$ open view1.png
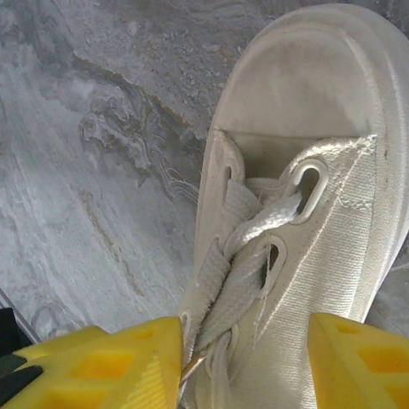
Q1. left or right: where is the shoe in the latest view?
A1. right

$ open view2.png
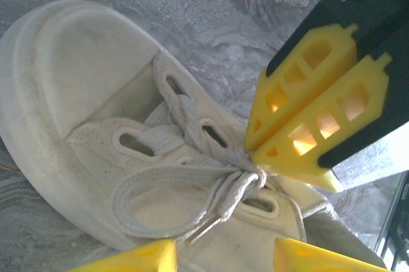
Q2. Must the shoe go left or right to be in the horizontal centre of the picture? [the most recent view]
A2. right

